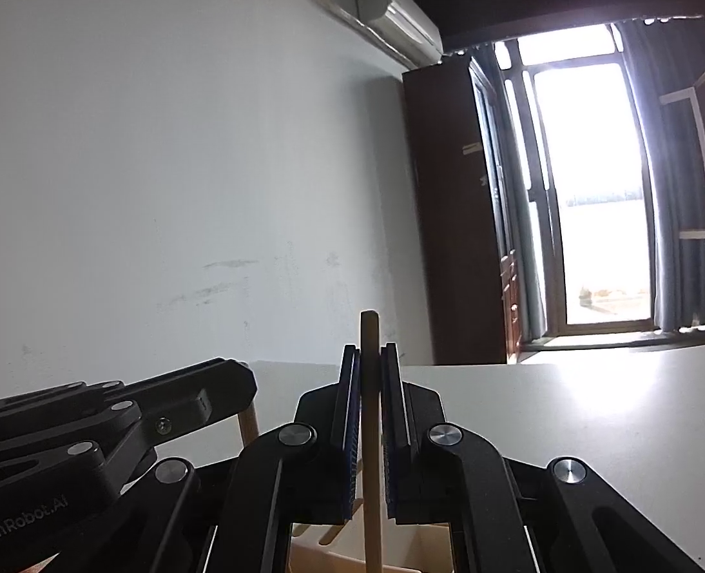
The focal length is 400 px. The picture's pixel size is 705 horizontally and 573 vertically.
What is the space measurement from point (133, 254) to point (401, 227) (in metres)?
1.44

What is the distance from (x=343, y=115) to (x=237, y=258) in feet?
2.86

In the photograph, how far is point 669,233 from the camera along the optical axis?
214.8cm

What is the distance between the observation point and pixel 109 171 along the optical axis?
2.447 feet

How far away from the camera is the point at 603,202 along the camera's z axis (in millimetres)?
2576

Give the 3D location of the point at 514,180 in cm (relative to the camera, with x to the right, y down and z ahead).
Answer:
(122.3, -79.5, 275.5)

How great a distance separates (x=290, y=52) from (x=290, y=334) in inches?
40.41

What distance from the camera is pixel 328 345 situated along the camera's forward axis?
1425 mm

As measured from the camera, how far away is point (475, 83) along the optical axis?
1.94 meters

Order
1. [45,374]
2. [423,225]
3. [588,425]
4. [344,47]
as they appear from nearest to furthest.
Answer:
[588,425] < [45,374] < [344,47] < [423,225]

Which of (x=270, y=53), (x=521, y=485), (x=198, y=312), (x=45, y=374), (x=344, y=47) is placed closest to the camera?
(x=521, y=485)

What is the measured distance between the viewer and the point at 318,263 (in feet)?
4.62

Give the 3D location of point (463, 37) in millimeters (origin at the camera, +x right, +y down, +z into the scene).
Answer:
(824, -1898, 2519)

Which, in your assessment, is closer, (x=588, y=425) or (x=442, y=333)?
(x=588, y=425)

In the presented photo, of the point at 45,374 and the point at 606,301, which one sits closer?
the point at 45,374

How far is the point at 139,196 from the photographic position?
0.82 metres

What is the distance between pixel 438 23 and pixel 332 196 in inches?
78.72

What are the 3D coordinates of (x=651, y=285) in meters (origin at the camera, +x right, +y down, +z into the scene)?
(2.293, 0.021, 2.430)

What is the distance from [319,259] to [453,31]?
229.4cm

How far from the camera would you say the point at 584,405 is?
500 mm

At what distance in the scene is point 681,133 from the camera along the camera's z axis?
1.92 m

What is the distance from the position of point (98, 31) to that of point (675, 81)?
10.862ft

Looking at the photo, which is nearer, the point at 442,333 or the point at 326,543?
the point at 326,543
